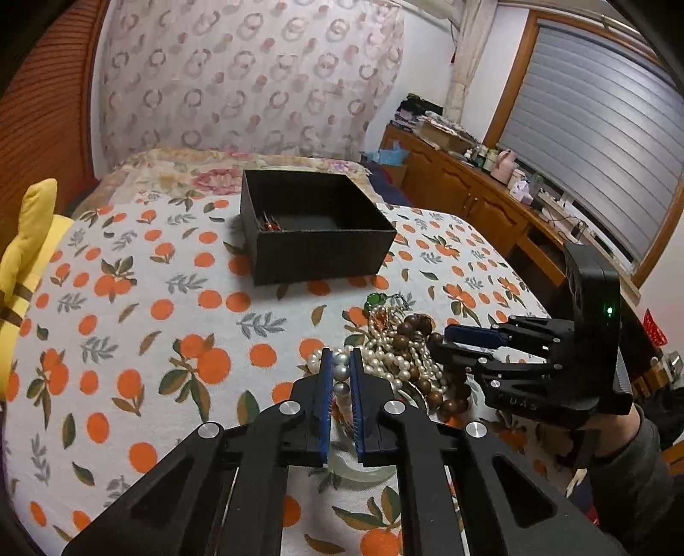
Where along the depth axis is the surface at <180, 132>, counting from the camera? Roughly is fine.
1.4 m.

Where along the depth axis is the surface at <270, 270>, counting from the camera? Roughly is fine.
0.2 m.

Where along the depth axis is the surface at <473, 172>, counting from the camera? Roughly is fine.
1.4 m.

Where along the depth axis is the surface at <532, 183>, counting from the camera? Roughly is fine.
1.3 m.

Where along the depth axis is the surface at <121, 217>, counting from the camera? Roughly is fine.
0.2 m.

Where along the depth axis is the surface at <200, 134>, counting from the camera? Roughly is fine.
1.5 m.

